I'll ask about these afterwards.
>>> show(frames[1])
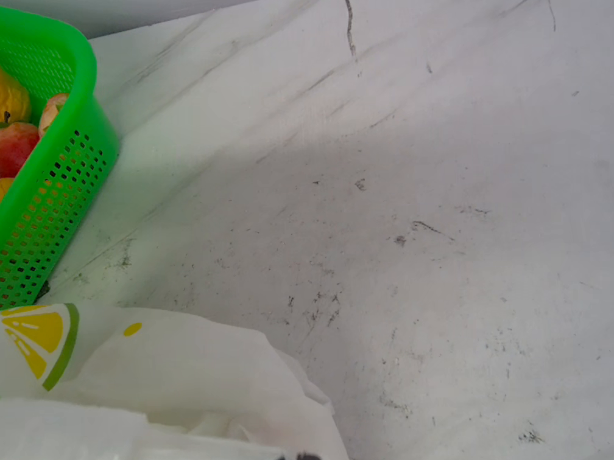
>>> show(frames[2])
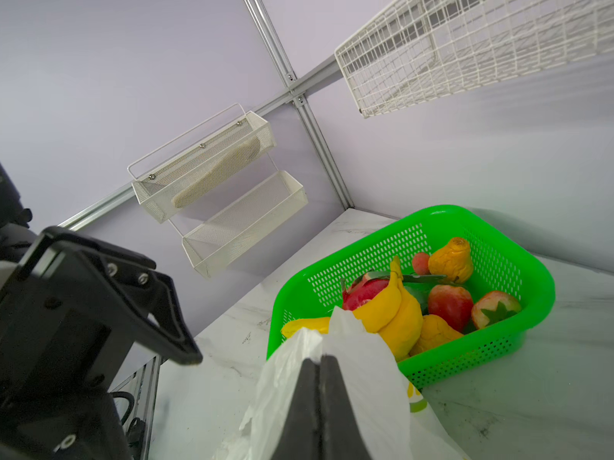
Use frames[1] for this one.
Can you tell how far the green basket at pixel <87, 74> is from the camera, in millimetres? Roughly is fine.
Around 308 millimeters

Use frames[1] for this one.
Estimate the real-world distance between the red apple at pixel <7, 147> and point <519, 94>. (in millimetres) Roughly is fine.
Around 439 millimeters

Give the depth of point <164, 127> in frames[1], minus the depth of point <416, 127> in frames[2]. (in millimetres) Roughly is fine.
-88 millimeters

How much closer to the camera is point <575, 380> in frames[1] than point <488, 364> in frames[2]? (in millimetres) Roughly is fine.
60 millimeters

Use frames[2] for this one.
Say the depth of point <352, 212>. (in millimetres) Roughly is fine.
Around 839 millimeters

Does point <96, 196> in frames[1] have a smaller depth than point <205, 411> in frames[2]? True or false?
True

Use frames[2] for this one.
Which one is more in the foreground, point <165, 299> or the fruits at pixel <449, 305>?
Point <165, 299>

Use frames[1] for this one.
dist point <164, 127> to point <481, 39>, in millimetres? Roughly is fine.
Around 299 millimeters

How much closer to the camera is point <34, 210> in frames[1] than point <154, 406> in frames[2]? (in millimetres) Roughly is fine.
296 millimeters

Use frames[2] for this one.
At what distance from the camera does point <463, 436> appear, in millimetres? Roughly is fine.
Around 286 millimeters

